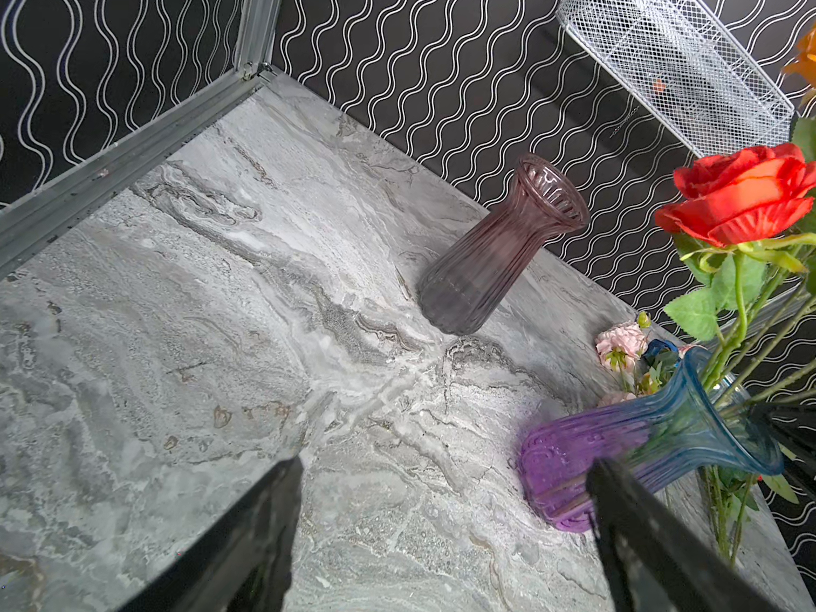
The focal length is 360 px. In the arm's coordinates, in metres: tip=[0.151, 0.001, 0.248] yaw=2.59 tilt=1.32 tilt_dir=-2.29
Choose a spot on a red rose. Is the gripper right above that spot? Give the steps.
Red rose: pixel (746, 190)
Spot straight below the gripper: (246, 601)
Error right in the picture ≈ 0.150 m
Error up in the picture ≈ 0.153 m
Picture right, in the arm's axes = (cos(yaw), sin(yaw)) = (cos(2.59), sin(2.59)) = (-0.852, 0.524)
Picture up, in the arm's axes = (-sin(yaw), cos(yaw)) = (-0.524, -0.852)
Move = error right × picture right + error up × picture up = 0.150 × (-0.852, 0.524) + 0.153 × (-0.524, -0.852) = (-0.208, -0.052) m
Target = tip + move = (0.151, 0.001) + (-0.208, -0.052) = (-0.057, -0.051) m
Length of the move = √((-0.208)² + (-0.052)²) = 0.214 m
Lined up (within 0.02 m)? 0.214 ≥ 0.02, so no
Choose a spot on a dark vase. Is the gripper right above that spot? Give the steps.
Dark vase: pixel (469, 277)
Spot straight below the gripper: (246, 601)
Error right in the picture ≈ 0.124 m
Error up in the picture ≈ 0.276 m
Picture right, in the arm's axes = (cos(yaw), sin(yaw)) = (cos(2.59), sin(2.59)) = (-0.852, 0.524)
Picture up, in the arm's axes = (-sin(yaw), cos(yaw)) = (-0.524, -0.852)
Move = error right × picture right + error up × picture up = 0.124 × (-0.852, 0.524) + 0.276 × (-0.524, -0.852) = (-0.250, -0.170) m
Target = tip + move = (0.151, 0.001) + (-0.250, -0.170) = (-0.099, -0.169) m
Length of the move = √((-0.250)² + (-0.170)²) = 0.302 m
Lined up (within 0.02 m)? 0.302 ≥ 0.02, so no
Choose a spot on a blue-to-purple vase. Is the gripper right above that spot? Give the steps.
Blue-to-purple vase: pixel (663, 432)
Spot straight below the gripper: (246, 601)
Error right in the picture ≈ 0.259 m
Error up in the picture ≈ 0.103 m
Picture right, in the arm's axes = (cos(yaw), sin(yaw)) = (cos(2.59), sin(2.59)) = (-0.852, 0.524)
Picture up, in the arm's axes = (-sin(yaw), cos(yaw)) = (-0.524, -0.852)
Move = error right × picture right + error up × picture up = 0.259 × (-0.852, 0.524) + 0.103 × (-0.524, -0.852) = (-0.275, 0.048) m
Target = tip + move = (0.151, 0.001) + (-0.275, 0.048) = (-0.124, 0.049) m
Length of the move = √((-0.275)² + 0.048²) = 0.279 m
Lined up (within 0.02 m)? 0.279 ≥ 0.02, so no
